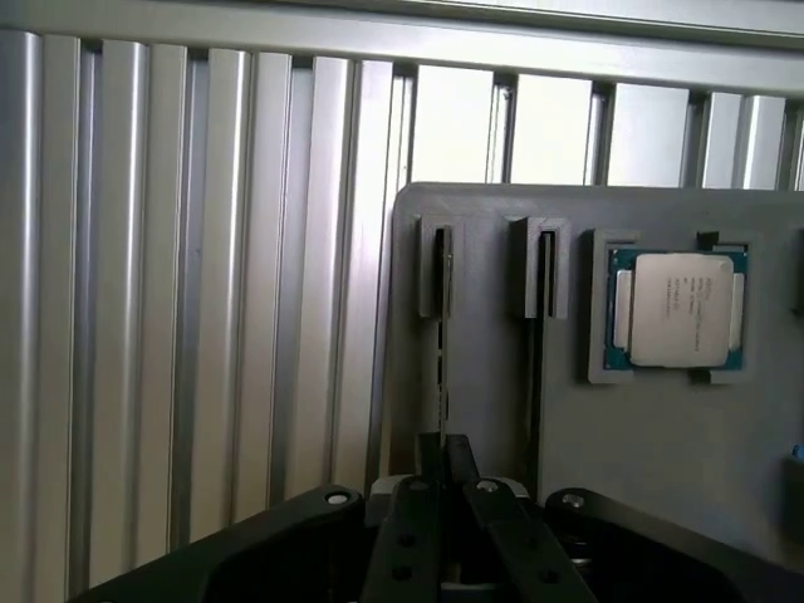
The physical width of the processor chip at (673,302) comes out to 51 millimeters.
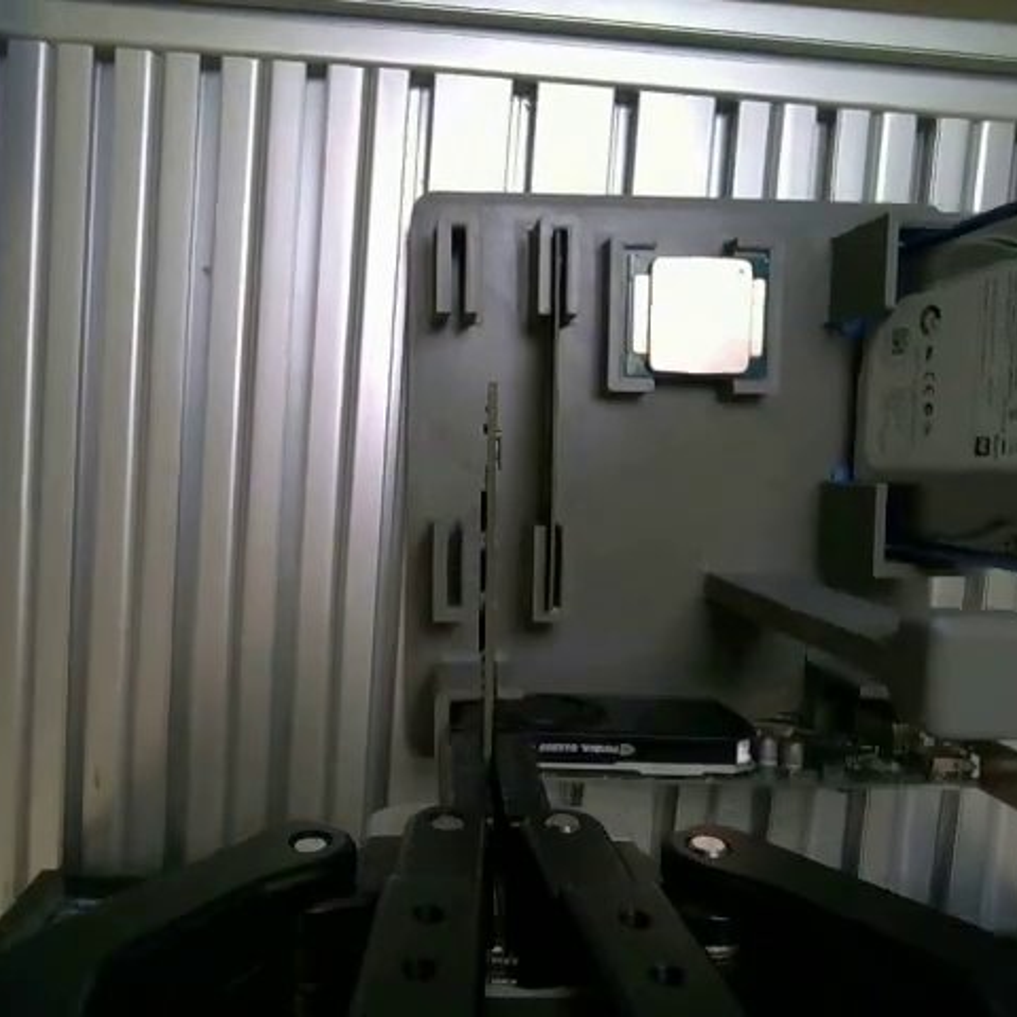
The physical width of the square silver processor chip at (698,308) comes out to 49 millimeters.
